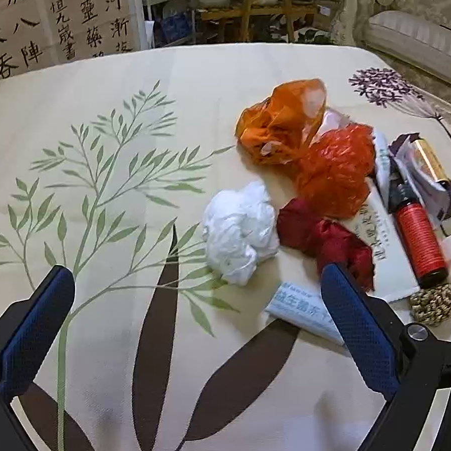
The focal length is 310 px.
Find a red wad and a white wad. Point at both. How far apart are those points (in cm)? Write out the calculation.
Red wad: pixel (323, 238), depth ≈ 15.4 cm
White wad: pixel (238, 228), depth ≈ 14.6 cm
Difference across the image ≈ 4.9 cm
Depth difference = 15.4 − 14.6 = 0.8 cm
Distance = √(difference across the image² + depth difference²) = √(4.9² + 0.8²) = 5.0 cm
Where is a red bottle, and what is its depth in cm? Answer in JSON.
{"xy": [419, 243], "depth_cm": 14.6}
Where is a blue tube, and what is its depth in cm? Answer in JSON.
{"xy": [298, 313], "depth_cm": 13.7}
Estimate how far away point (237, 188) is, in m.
0.214
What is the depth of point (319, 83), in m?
0.170
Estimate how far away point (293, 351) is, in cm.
13.1
